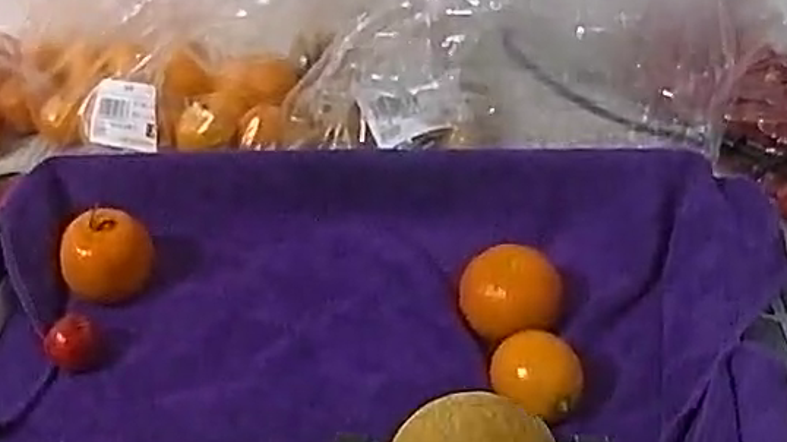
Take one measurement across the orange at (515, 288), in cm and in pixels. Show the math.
Actual size ≈ 4.1 cm
Opposite edges: (458, 304), (560, 277)
Size in the image = √((560 - 458)² + (304 - 277)²) = 106 px
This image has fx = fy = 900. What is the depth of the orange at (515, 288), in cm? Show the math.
Distance from the camera = focal length · actual size / size in the image = 900 · 4.1 / 106 = 34.8 cm
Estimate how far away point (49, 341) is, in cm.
34.5
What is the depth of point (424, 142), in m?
0.45
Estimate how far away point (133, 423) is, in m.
0.33
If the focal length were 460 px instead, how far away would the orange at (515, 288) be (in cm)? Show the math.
Distance from the camera = focal length · actual size / size in the image = 460 · 4.1 / 106 = 17.8 cm
